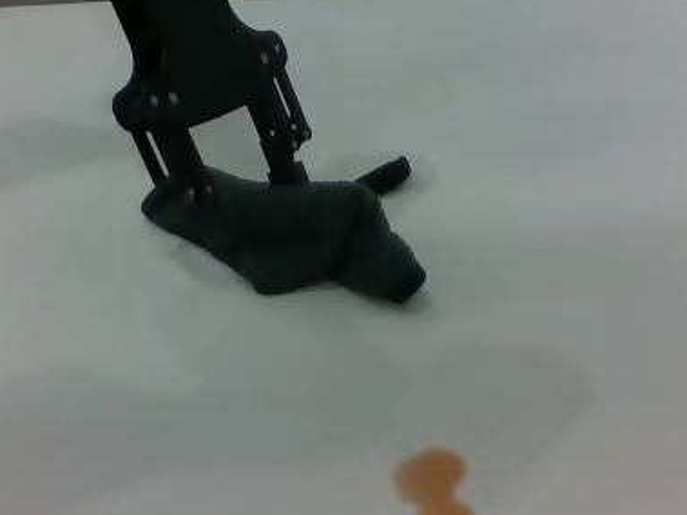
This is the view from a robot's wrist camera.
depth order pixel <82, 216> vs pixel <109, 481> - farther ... pixel <82, 216>
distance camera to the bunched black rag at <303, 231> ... 48.8 cm
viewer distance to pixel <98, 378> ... 44.0 cm
